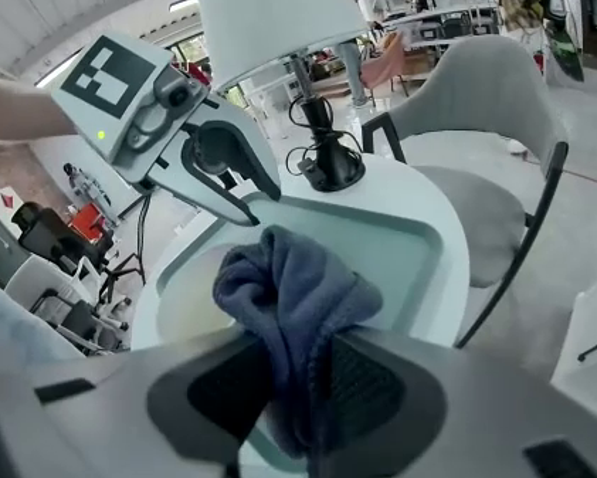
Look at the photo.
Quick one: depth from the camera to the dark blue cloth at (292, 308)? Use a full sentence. Judging by eye, the dark blue cloth at (292, 308) is 98 millimeters from the camera.
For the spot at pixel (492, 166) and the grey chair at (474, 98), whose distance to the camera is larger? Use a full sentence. Of the spot at pixel (492, 166) and the grey chair at (474, 98), the more distant from the viewpoint is the spot at pixel (492, 166).
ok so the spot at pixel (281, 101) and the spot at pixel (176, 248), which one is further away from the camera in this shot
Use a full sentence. When the spot at pixel (281, 101) and the spot at pixel (176, 248) are compared by camera distance, the farther is the spot at pixel (281, 101).
